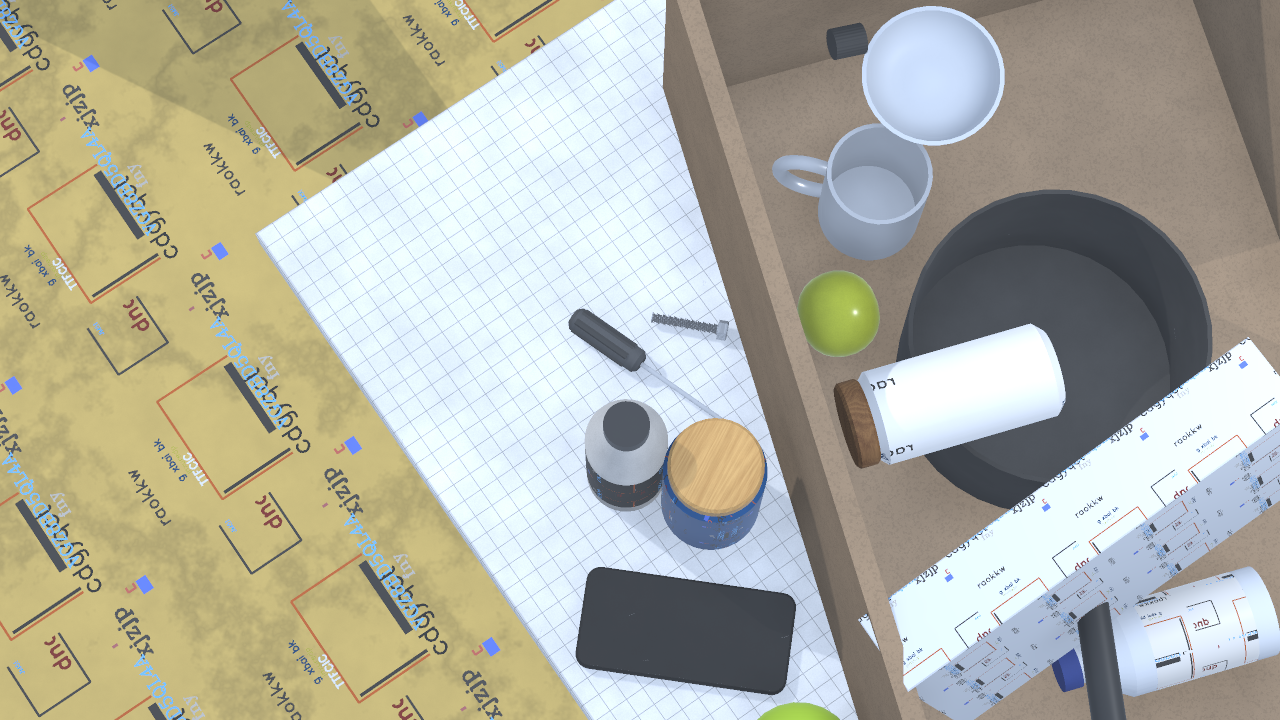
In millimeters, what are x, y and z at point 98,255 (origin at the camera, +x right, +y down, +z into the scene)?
(-579, -112, 2876)

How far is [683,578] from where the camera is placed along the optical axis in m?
1.843

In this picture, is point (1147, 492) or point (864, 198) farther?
point (864, 198)

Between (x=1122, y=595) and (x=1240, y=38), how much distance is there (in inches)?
16.28

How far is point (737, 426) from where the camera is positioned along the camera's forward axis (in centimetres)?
173.7

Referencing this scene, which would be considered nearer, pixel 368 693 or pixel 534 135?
pixel 534 135

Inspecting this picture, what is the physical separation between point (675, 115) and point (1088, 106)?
11.69 inches

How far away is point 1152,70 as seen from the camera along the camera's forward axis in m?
1.931

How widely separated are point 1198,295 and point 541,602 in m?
0.487

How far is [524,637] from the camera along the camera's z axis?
2780 mm

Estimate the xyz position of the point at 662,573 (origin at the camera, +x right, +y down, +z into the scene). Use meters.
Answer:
(0.015, 0.146, 1.844)

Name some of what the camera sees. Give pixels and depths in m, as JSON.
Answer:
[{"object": "bolt", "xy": [694, 325], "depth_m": 1.876}, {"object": "bottle", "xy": [625, 454], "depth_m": 1.727}]

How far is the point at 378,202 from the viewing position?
1906 mm

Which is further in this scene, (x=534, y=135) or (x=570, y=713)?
(x=570, y=713)

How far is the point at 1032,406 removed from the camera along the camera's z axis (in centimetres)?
170.0

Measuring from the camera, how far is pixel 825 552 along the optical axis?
5.721 ft

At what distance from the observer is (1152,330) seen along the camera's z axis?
6.168 ft

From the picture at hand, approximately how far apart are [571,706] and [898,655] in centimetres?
118.8
